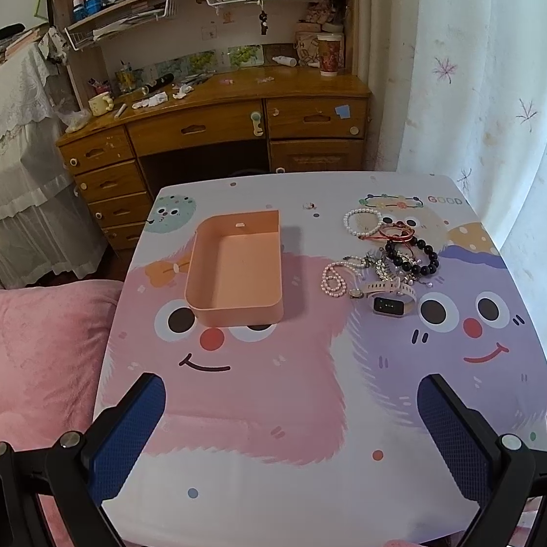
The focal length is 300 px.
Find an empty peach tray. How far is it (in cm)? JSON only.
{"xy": [236, 268], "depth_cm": 45.3}
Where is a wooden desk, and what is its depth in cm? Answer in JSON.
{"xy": [212, 122], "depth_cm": 86.1}
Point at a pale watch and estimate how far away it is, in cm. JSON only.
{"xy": [390, 302], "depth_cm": 39.7}
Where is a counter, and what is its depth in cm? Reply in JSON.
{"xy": [290, 498], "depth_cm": 26.9}
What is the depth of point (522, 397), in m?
0.304
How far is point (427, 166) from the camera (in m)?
0.635
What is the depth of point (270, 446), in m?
0.304
